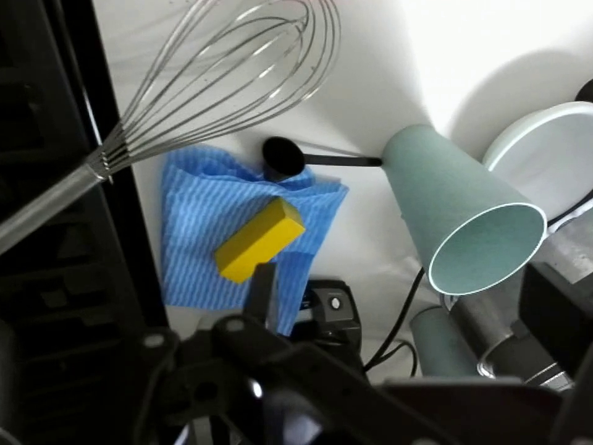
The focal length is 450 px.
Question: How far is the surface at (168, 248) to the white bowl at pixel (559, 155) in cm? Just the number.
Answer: 37.5

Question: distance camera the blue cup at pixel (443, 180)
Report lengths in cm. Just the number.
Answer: 31.7

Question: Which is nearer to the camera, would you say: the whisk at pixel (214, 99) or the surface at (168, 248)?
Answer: whisk at pixel (214, 99)

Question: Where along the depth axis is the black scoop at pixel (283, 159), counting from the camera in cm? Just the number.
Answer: 35.7

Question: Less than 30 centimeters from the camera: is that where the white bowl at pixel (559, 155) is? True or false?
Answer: false

